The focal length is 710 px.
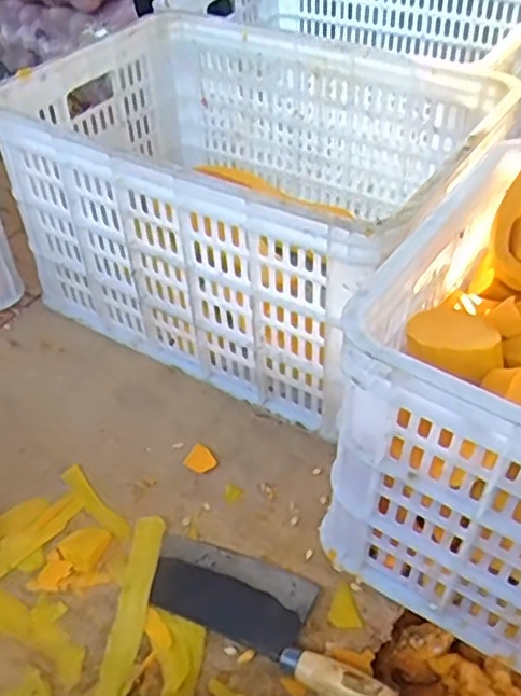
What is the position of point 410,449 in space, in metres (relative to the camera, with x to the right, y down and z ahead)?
(0.115, 0.078, 0.539)

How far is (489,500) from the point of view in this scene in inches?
20.46

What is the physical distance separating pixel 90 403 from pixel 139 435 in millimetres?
88

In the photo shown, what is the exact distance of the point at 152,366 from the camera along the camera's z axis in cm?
91.5

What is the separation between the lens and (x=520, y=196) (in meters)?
0.706

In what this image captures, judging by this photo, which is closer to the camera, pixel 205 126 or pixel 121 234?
pixel 121 234

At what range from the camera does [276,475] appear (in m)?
0.792

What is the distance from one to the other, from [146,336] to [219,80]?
40.5 cm

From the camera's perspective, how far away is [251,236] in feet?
2.249

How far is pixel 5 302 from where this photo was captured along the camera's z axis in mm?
1007

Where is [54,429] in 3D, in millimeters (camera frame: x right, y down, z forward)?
(-250, 99, 857)

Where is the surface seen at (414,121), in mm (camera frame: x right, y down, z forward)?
(194, -285, 902)

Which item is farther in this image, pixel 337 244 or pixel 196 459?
pixel 196 459

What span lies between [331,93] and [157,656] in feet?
2.367

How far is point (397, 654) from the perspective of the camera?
684mm

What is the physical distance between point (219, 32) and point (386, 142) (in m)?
0.278

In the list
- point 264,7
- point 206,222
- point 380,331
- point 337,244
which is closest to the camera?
point 380,331

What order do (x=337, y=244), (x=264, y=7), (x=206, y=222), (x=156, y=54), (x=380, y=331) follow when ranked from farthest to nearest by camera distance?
(x=264, y=7), (x=156, y=54), (x=206, y=222), (x=337, y=244), (x=380, y=331)

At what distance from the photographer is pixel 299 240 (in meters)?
0.650

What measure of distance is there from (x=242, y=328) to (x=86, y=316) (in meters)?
0.288

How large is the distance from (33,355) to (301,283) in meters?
0.441

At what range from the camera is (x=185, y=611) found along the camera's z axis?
656 mm

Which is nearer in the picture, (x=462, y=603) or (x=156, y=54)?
(x=462, y=603)
